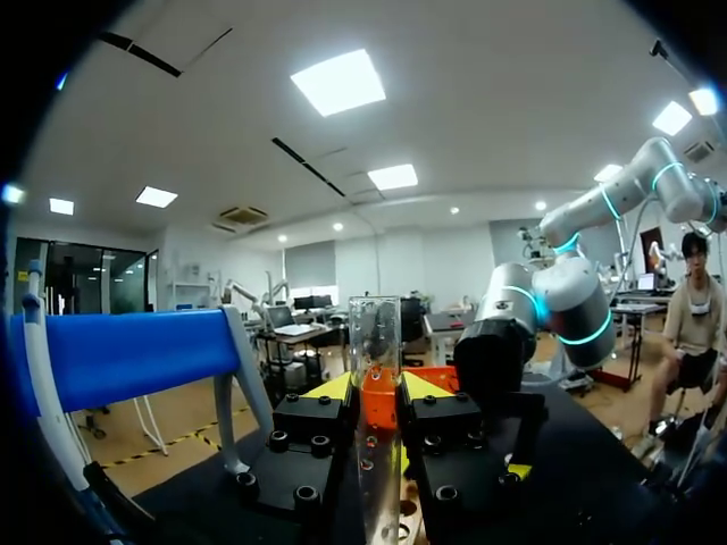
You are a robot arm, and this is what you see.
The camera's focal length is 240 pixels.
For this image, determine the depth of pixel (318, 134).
The estimated depth of pixel (318, 134) from the camera is 2.00 m.
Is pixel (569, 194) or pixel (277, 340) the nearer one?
Between pixel (569, 194) and pixel (277, 340), the lens is nearest to pixel (277, 340).
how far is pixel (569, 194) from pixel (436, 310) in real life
From pixel (436, 310) to pixel (569, 194) it is 3.63 m.
